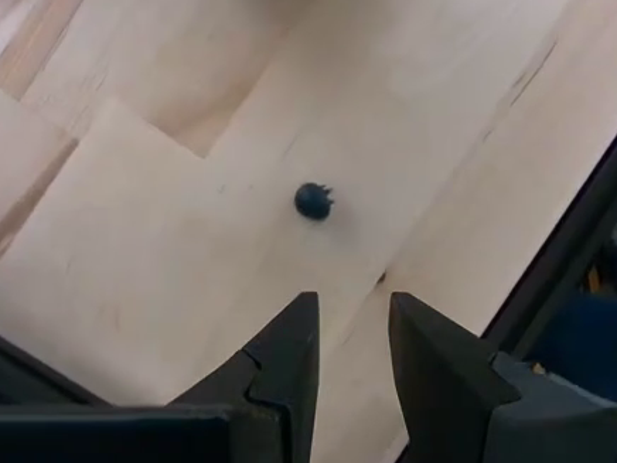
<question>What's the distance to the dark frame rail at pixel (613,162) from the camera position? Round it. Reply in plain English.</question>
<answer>It's 0.20 meters away.</answer>
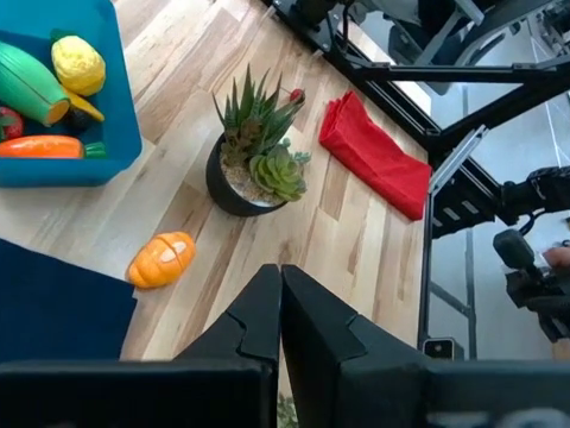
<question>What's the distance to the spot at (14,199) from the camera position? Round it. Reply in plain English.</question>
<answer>It's 0.31 meters away.</answer>
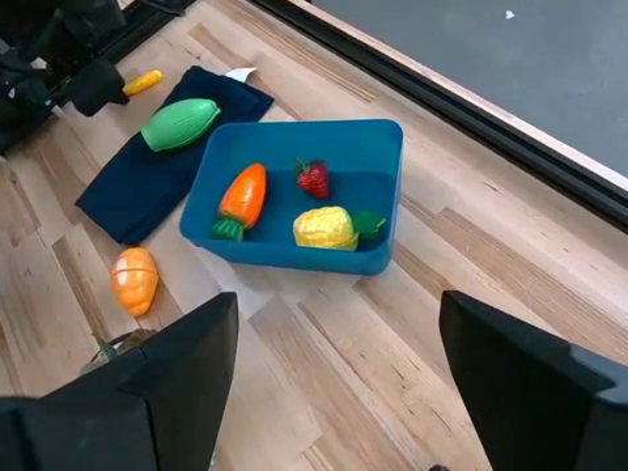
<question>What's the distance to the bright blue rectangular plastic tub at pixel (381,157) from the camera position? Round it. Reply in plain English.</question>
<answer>It's 0.40 meters away.</answer>
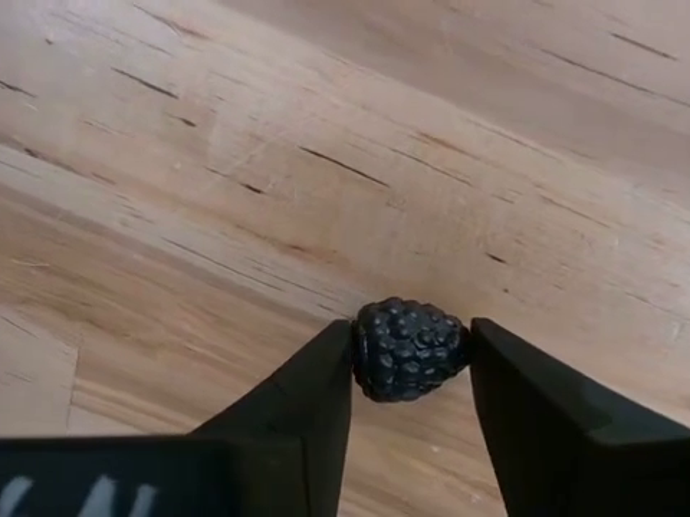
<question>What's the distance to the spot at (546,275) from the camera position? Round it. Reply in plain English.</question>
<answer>It's 0.10 meters away.</answer>
